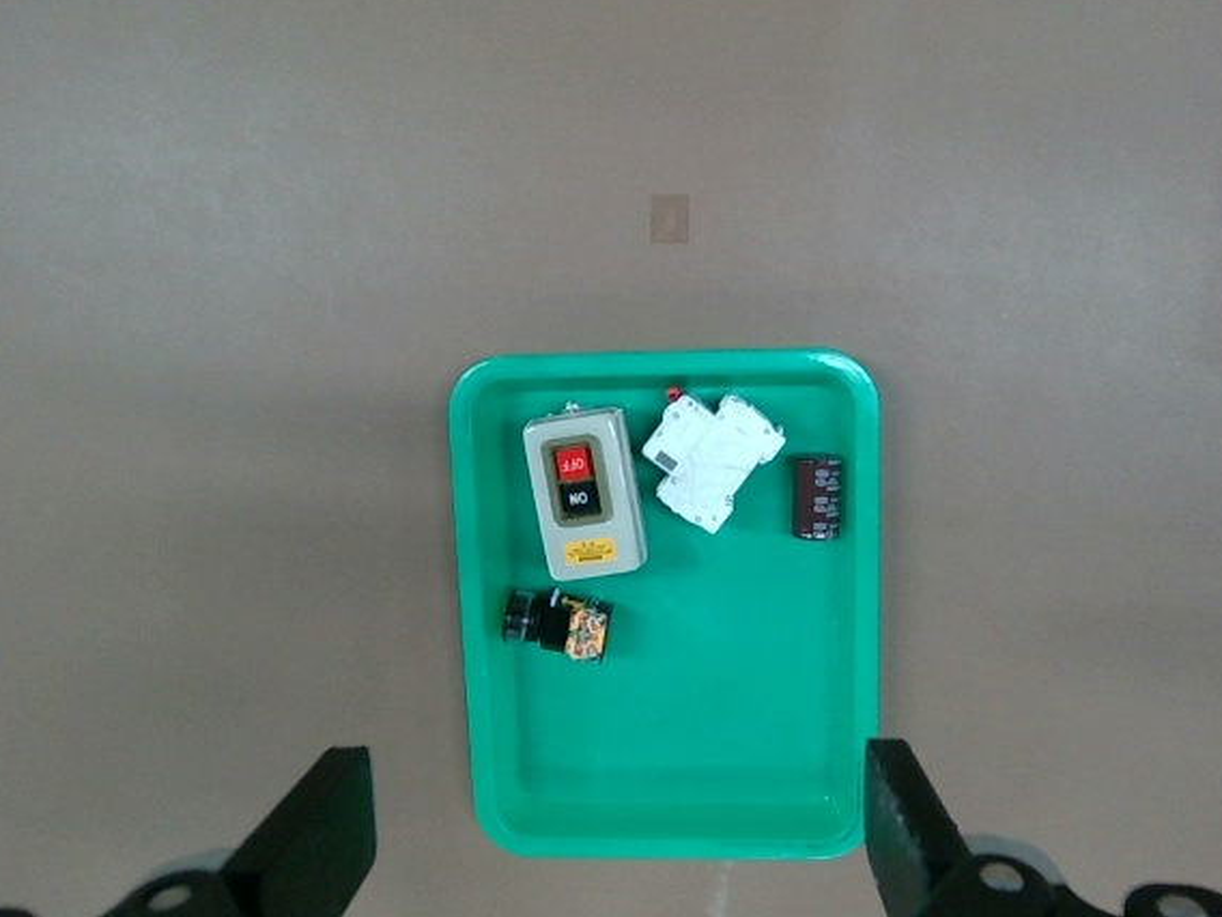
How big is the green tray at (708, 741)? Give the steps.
Real size ≈ 33.4 cm
Edge pixels: (664, 351), (664, 855)
Apparent size = 855 - 351 = 504 px
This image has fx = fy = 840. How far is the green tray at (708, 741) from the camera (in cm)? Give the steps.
Depth = focal length × real size / apparent size = 840 × 33.4 / 504 = 55.7 cm
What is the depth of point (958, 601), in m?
0.53
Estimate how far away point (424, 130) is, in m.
0.51
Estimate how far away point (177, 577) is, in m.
0.56
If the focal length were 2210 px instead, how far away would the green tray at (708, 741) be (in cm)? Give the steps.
Depth = focal length × real size / apparent size = 2210 × 33.4 / 504 = 146.5 cm
